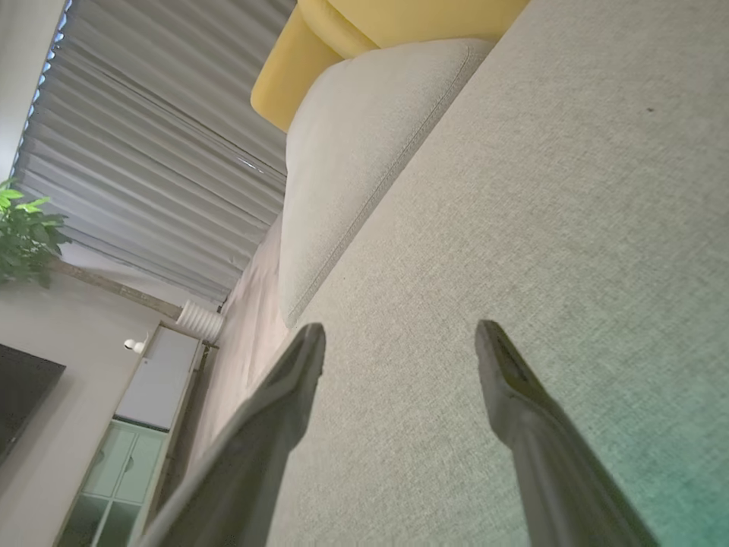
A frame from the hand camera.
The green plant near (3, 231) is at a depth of 268.3 centimetres.
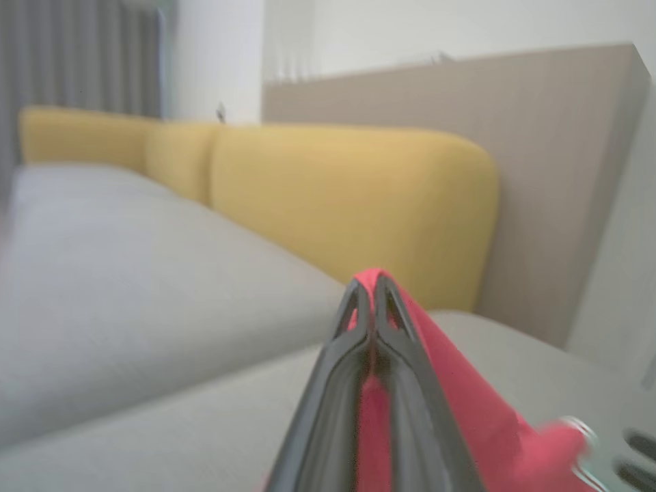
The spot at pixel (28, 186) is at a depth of 146.8 centimetres.
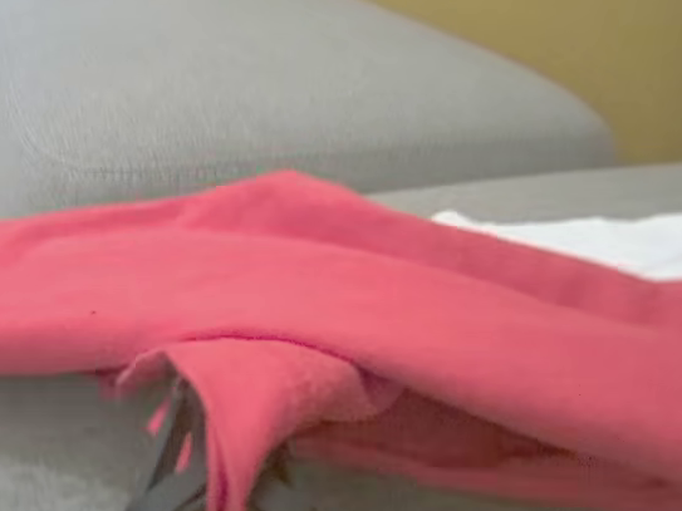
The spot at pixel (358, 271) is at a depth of 14.5 centimetres.
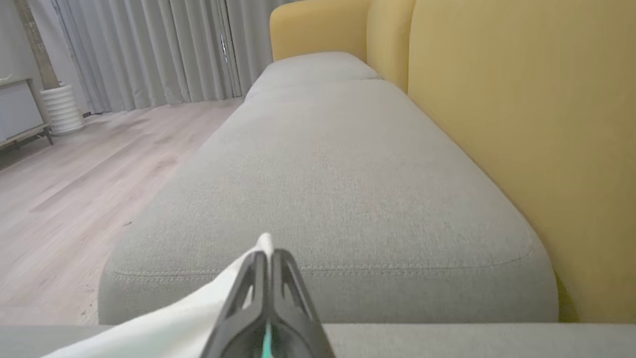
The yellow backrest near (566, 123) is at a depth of 46.4 centimetres.
